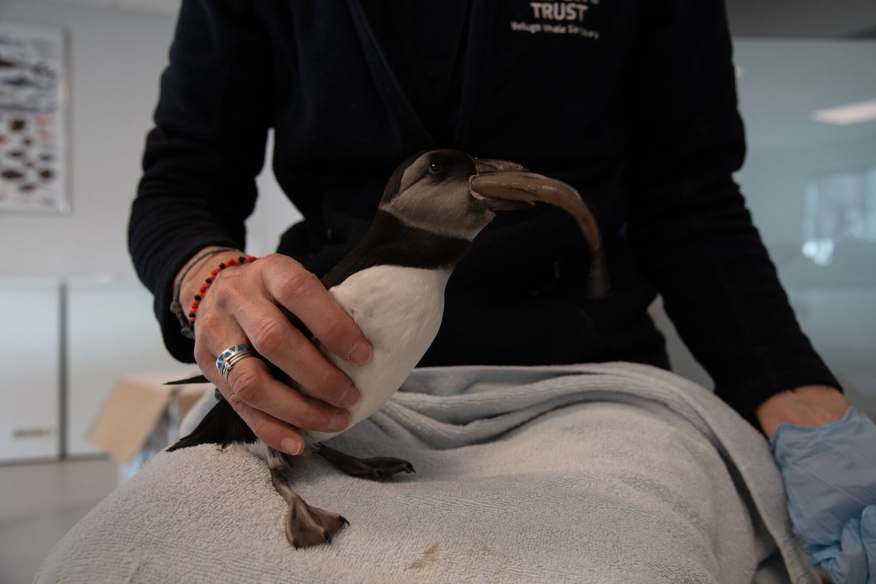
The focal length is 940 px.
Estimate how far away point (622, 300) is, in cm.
86.7
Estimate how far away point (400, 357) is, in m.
0.564
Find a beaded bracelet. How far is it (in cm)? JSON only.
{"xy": [178, 289], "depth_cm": 71.3}
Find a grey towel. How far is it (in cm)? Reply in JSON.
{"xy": [473, 495], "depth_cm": 60.7}
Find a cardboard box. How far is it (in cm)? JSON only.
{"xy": [144, 415], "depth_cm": 133.5}
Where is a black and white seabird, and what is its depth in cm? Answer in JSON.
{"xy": [403, 300], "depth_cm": 55.4}
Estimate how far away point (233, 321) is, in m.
0.596
